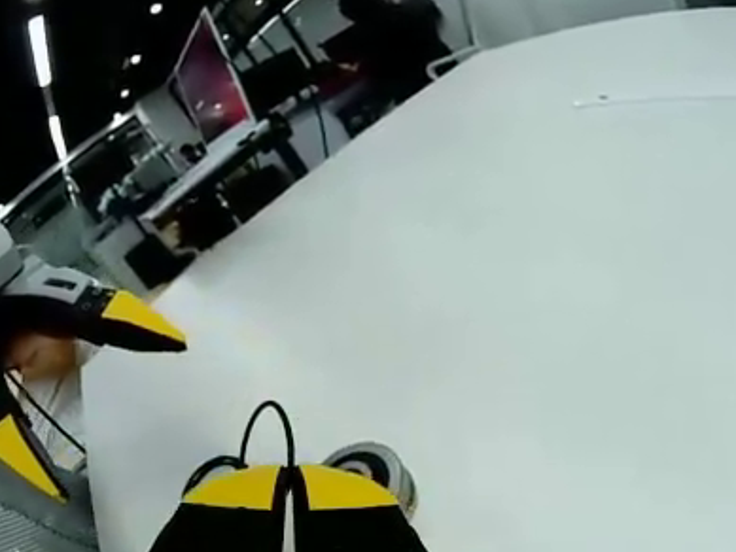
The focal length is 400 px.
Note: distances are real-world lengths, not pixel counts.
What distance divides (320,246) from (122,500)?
0.961 feet

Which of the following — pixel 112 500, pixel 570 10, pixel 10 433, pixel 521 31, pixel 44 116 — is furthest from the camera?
pixel 44 116

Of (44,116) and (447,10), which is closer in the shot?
(447,10)

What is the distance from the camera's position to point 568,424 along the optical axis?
13.8 cm

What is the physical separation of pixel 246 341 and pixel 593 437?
0.260m

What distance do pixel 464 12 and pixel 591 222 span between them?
7.359 feet

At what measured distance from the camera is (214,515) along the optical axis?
0.070 metres

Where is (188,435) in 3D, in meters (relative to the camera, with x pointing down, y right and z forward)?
(0.111, -0.118, 0.236)

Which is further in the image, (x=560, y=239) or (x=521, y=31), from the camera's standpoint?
(x=521, y=31)

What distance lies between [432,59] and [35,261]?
7.338 feet

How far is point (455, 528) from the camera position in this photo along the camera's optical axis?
12.4cm

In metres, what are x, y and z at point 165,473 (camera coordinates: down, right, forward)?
(0.131, -0.124, 0.211)

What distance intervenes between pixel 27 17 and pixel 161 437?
307.8 centimetres

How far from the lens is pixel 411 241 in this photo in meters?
0.320

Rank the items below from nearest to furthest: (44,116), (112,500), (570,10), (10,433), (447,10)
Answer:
(10,433) → (112,500) → (570,10) → (447,10) → (44,116)

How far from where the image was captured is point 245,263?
472mm

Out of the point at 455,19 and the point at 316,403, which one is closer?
the point at 316,403

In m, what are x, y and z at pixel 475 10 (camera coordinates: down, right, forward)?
(-1.470, 0.688, 1.849)

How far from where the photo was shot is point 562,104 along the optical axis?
406 millimetres

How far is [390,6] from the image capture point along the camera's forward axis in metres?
1.894

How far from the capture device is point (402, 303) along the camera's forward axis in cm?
25.8

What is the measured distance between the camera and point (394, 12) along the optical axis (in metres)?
1.889

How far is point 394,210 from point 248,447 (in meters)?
0.258
